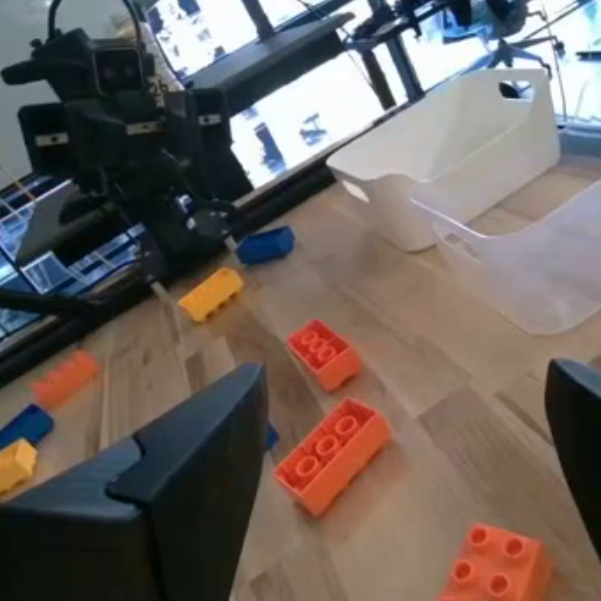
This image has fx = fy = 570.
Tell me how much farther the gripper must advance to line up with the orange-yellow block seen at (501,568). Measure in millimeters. 77 mm
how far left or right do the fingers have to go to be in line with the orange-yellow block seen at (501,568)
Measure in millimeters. Right 47 mm
